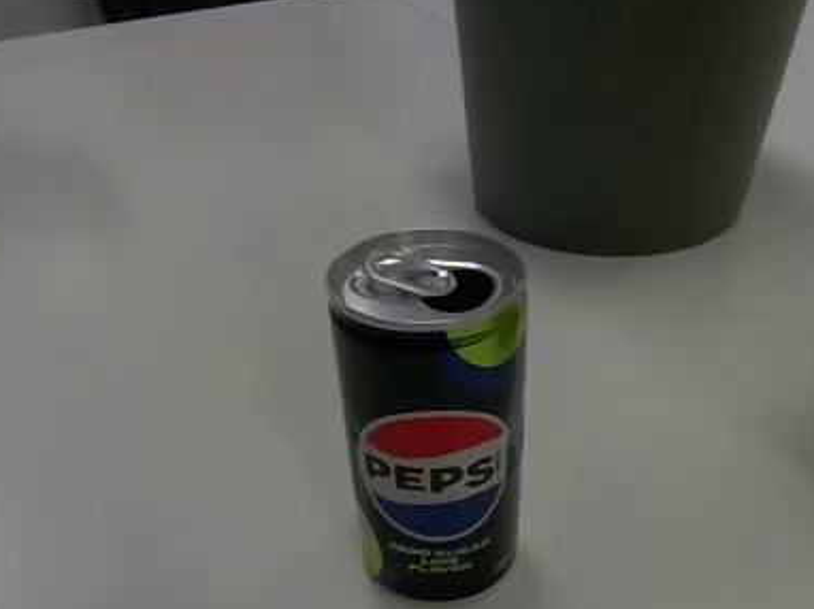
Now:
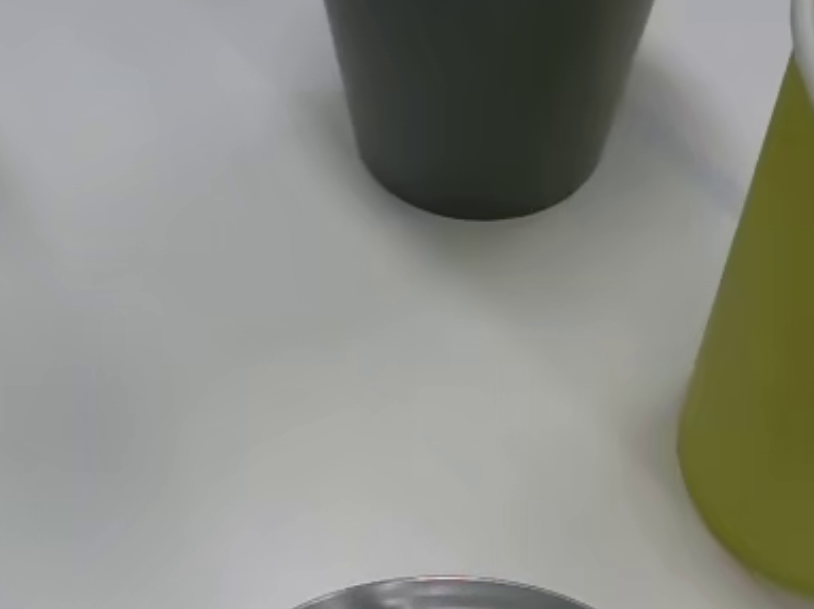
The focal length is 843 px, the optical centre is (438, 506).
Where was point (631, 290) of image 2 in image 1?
[773, 316]
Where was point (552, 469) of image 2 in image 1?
[671, 457]
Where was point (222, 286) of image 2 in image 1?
[309, 283]
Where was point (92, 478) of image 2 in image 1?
[108, 411]
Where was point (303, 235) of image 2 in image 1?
hidden
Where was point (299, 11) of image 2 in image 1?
[438, 125]
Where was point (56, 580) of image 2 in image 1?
[24, 494]
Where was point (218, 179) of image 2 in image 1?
[329, 216]
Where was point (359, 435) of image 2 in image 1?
hidden
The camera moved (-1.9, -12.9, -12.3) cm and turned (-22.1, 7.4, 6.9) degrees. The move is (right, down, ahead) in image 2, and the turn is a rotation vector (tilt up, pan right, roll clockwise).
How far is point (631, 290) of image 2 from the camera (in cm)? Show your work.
Match in image 1: (773, 316)
Lens distortion: small
Corrected for the turn = (773, 316) rotated by (22.1, -7.4, -6.9) degrees = (653, -102)
Disparity in y = -102 - 290 = -392 px
Pixels from centre = -102 - 506 = -608 px
Depth = (focal length · move down - pixels from centre · move ahead) / disparity = (843 · (-12.9) - (-608) · (-12.3)) / (-392) = (-10874.7 - 7478.4) / (-392) = -18353.1 / (-392) = 46.8 cm
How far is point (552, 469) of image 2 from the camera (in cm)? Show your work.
Match in image 1: (671, 457)
Lens distortion: small
Corrected for the turn = (671, 457) rotated by (22.1, -7.4, -6.9) degrees = (546, 87)
Disparity in y = 87 - 469 = -382 px
Pixels from centre = 87 - 506 = -419 px
Depth = (focal length · move down - pixels from centre · move ahead) / disparity = (843 · (-12.9) - (-419) · (-12.3)) / (-382) = (-10874.7 - 5153.7) / (-382) = -16028.4 / (-382) = 42.0 cm
